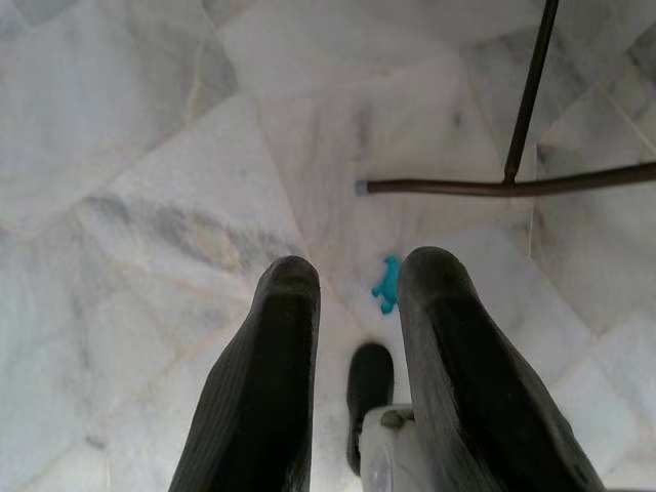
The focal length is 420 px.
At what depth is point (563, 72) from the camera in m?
0.763

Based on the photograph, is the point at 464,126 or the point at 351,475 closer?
the point at 351,475

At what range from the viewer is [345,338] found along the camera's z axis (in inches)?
25.84

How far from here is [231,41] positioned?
2.429ft

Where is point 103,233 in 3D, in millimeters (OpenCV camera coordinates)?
(-374, -19, 682)

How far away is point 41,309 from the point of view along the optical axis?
66.0 cm

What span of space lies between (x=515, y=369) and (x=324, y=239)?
0.618m

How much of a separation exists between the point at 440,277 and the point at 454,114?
2.324ft

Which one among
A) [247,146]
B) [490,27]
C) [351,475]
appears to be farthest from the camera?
[490,27]

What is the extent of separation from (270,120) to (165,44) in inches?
9.48

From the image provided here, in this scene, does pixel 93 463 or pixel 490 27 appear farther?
pixel 490 27

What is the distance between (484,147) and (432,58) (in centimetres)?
19.1

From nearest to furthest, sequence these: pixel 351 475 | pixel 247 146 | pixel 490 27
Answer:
pixel 351 475
pixel 247 146
pixel 490 27

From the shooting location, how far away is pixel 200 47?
2.413ft

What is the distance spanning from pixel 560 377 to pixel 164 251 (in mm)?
662

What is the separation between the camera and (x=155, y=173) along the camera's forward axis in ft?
2.286

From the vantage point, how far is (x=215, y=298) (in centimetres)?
66.5

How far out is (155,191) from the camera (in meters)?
0.692

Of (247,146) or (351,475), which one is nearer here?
(351,475)

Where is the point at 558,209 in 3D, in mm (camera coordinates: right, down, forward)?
(378, -59, 701)

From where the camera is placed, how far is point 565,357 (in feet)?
2.188

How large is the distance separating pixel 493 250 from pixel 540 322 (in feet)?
0.447

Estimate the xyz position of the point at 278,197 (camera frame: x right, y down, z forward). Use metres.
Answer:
(-0.089, -0.078, 0.691)
